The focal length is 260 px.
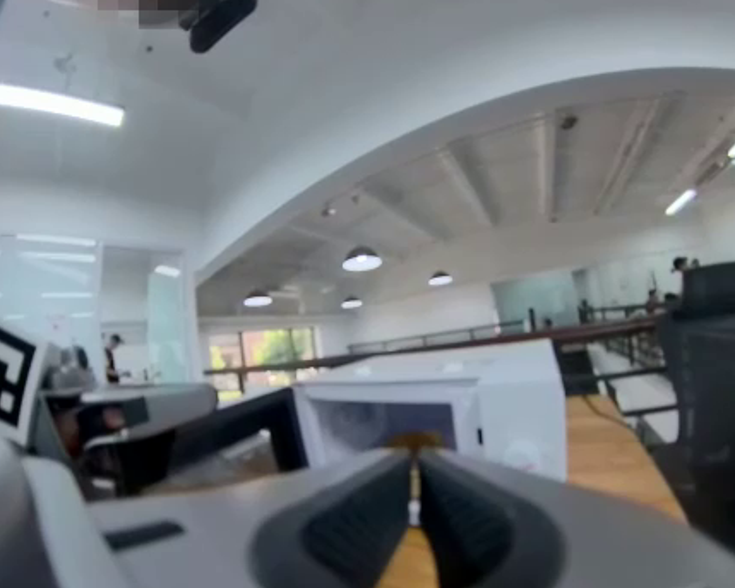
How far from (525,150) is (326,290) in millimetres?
5389

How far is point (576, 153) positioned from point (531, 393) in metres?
4.863

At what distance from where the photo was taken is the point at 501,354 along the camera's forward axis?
37.2cm

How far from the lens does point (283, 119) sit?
2.191m

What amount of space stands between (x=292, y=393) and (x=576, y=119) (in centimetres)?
317.9

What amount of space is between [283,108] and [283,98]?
0.512 ft

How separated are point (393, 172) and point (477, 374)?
440.9cm

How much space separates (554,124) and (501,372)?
13.086ft

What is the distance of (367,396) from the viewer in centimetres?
35.9

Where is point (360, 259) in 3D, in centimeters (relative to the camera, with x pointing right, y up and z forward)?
(-10.2, 49.5, 374.9)

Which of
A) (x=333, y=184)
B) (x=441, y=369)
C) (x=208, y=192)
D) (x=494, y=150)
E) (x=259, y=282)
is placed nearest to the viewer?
(x=441, y=369)

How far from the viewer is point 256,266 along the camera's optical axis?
20.644 feet

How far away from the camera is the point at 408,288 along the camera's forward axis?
6654 mm

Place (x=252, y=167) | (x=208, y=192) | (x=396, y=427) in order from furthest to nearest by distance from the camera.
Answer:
(x=208, y=192), (x=252, y=167), (x=396, y=427)

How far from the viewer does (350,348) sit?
695.7cm

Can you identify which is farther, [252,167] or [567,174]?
[567,174]

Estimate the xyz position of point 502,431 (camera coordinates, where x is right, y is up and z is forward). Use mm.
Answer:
(136, -141, 218)

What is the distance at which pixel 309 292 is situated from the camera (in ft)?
21.865

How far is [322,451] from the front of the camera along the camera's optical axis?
435 mm

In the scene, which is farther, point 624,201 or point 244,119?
point 624,201

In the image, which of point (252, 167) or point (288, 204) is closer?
point (288, 204)

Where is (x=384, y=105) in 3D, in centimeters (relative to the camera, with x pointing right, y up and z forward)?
(7.0, 119.4, 147.1)

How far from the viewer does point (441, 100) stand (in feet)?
4.048
